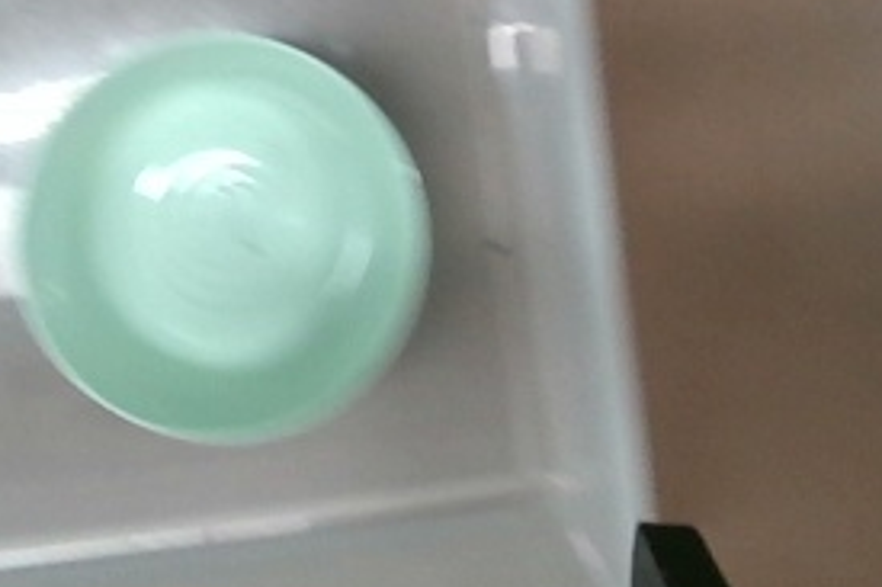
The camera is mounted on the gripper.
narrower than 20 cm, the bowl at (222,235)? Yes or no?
yes
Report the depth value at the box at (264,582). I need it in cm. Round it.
38 cm
